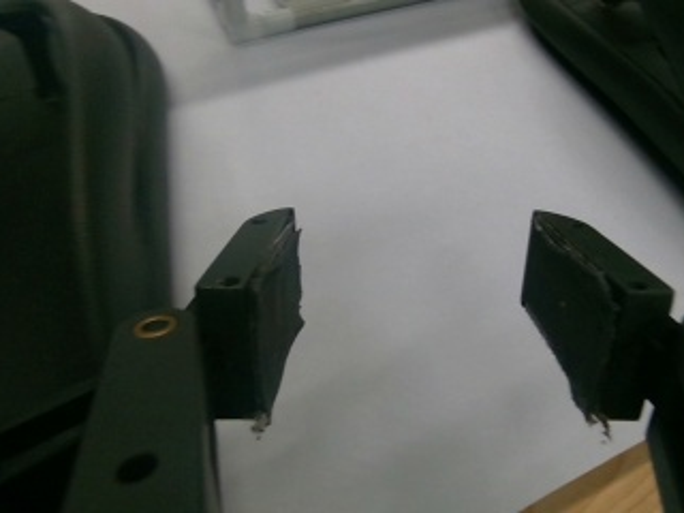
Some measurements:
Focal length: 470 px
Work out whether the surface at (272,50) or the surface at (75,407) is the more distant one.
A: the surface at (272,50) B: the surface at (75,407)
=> A: the surface at (272,50)
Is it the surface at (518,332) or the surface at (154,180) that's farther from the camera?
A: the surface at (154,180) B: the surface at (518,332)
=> A: the surface at (154,180)
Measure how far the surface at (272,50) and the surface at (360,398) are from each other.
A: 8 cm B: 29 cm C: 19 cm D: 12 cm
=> C: 19 cm
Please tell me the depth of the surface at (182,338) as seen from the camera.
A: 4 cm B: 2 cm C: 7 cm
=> C: 7 cm
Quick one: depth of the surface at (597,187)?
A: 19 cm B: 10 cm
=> A: 19 cm
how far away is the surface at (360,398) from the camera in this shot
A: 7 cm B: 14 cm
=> B: 14 cm
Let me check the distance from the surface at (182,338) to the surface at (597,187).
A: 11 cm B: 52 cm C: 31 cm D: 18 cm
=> D: 18 cm
